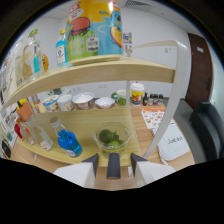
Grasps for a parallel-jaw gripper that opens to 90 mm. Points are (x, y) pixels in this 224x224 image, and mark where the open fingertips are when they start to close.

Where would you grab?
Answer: [[49, 139], [75, 127]]

